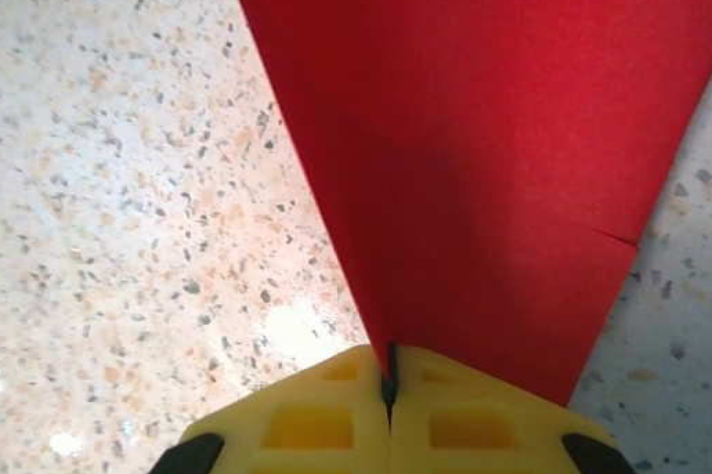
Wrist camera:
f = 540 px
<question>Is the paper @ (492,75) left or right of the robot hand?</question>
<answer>right</answer>
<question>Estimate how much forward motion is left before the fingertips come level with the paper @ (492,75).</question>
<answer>approx. 2.6 centimetres</answer>
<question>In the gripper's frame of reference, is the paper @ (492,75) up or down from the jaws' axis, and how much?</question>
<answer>4.6 centimetres up</answer>
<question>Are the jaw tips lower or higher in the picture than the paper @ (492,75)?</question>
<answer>lower</answer>
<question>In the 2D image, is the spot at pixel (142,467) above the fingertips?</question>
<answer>no</answer>
